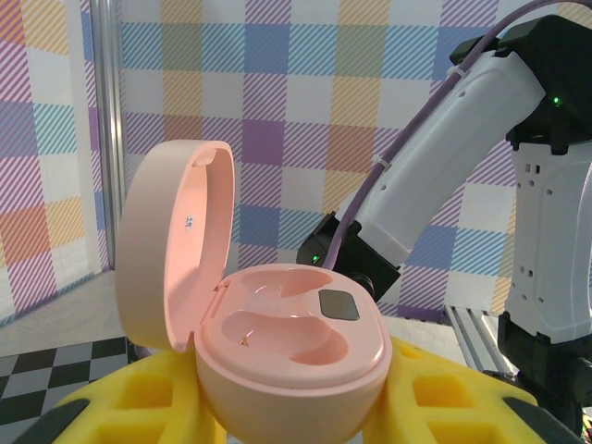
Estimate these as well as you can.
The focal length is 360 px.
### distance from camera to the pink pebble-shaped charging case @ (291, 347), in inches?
2.9 inches

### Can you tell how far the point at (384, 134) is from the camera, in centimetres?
68.6 centimetres

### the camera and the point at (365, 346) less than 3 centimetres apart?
no

